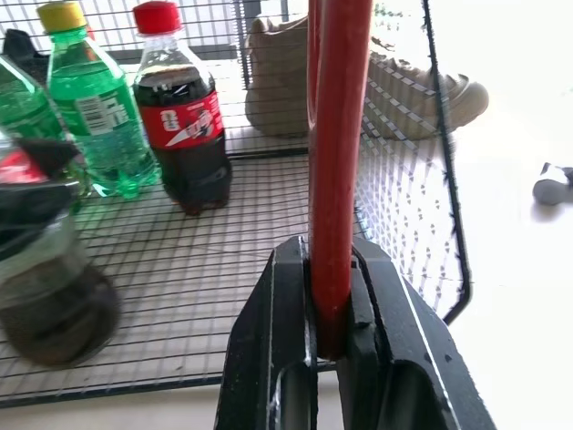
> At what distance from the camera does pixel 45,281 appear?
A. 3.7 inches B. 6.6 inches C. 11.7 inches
B.
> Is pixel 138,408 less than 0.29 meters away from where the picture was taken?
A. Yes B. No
A.
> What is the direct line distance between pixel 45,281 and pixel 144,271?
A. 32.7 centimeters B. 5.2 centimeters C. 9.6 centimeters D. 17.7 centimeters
C.
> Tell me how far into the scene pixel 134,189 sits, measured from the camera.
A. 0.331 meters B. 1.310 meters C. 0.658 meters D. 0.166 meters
A.
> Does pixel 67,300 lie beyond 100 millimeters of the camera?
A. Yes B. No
A.
